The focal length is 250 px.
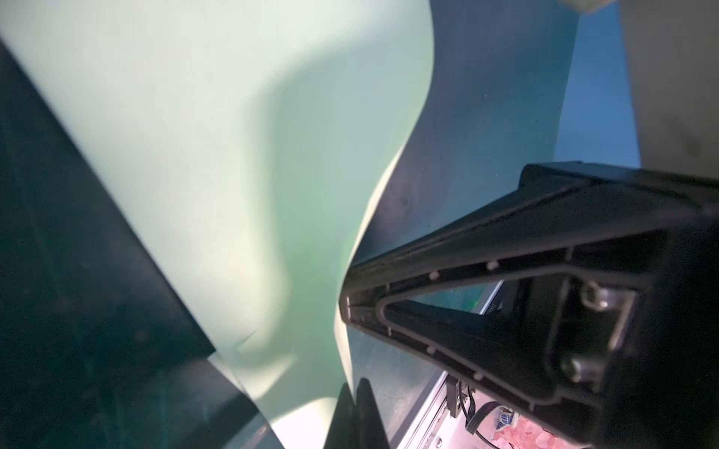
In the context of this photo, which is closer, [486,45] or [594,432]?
[594,432]

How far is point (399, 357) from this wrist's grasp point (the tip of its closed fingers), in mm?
78

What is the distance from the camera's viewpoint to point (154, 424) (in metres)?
0.07

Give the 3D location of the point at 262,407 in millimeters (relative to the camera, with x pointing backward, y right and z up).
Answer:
(-90, -33, -57)

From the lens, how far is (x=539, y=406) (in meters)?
0.07

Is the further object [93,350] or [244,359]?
[244,359]

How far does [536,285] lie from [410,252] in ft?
0.12

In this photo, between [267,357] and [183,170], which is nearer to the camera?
[183,170]

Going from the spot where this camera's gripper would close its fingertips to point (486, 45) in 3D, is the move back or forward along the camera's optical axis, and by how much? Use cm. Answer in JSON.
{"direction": "forward", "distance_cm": 5.2}

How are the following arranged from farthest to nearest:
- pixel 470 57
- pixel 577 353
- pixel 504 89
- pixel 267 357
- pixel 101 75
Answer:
pixel 504 89 > pixel 470 57 > pixel 267 357 > pixel 577 353 > pixel 101 75

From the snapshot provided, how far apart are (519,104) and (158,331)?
10.79 inches

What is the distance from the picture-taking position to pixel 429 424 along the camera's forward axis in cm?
23.1

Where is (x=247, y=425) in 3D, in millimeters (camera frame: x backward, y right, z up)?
(-89, -38, -62)

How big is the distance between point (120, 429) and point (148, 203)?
2.13 inches

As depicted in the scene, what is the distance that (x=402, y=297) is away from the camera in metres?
0.08

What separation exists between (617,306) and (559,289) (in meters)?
0.01

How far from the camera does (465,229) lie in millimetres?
73

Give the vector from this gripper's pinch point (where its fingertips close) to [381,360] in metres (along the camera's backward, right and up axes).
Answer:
(-0.054, 0.016, -0.017)

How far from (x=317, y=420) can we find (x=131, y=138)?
117mm

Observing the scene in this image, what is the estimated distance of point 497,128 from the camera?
190 millimetres

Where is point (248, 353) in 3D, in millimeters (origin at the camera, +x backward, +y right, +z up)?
(-82, -35, -35)

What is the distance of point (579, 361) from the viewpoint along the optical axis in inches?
2.44

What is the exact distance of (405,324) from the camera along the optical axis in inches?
3.28

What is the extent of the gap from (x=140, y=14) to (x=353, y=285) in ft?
0.26

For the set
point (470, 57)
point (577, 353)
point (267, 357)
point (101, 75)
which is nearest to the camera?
point (101, 75)

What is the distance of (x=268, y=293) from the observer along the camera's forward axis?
0.268 feet

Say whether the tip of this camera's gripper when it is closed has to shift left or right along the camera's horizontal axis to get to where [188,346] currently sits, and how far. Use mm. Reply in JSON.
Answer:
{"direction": "left", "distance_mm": 45}
